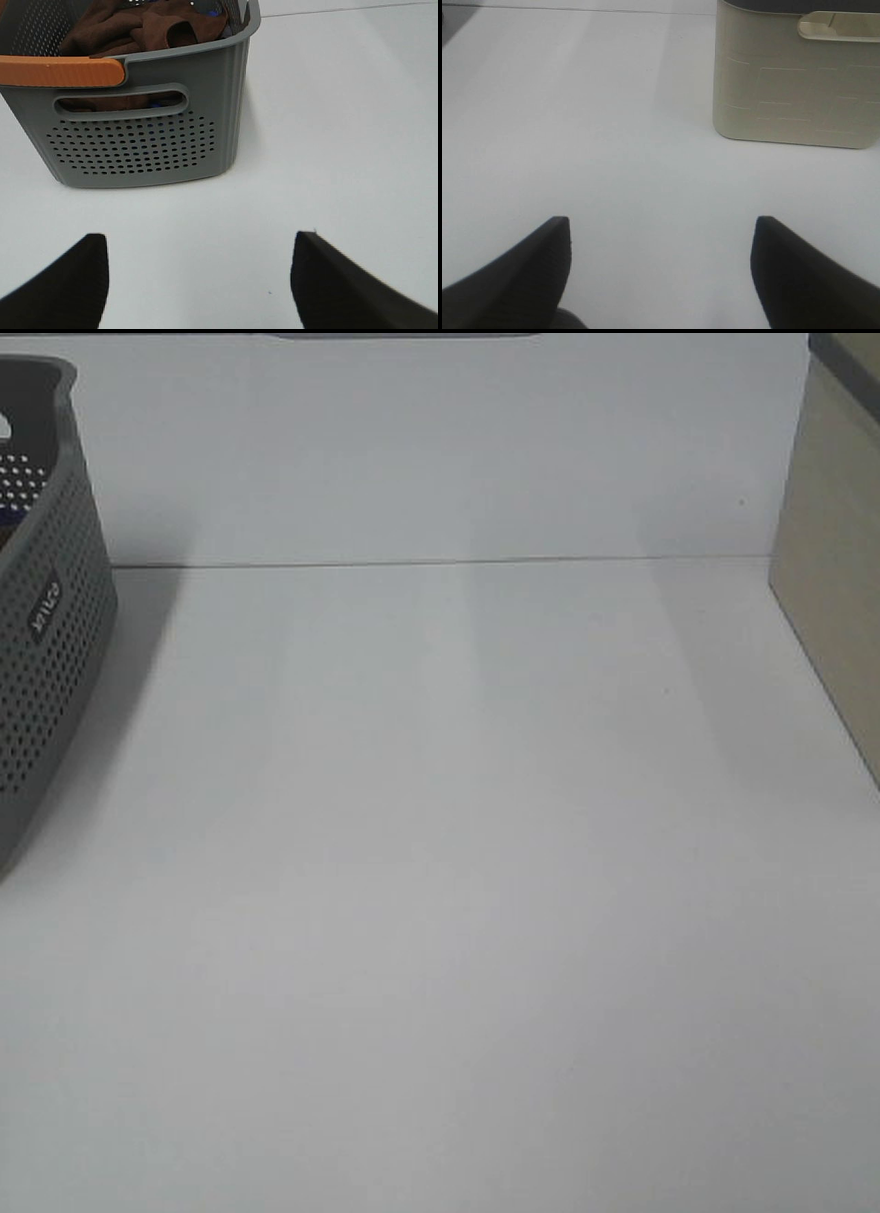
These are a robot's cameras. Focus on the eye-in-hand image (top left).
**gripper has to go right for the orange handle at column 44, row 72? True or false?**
False

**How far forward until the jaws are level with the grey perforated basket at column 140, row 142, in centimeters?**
26.1 cm

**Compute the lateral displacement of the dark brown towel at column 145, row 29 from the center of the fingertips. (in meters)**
Left by 0.054 m

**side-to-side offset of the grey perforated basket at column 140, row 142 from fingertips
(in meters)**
Left by 0.057 m

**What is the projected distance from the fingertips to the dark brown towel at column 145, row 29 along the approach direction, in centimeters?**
33.0 cm

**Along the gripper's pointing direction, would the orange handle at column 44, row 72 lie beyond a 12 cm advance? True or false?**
True

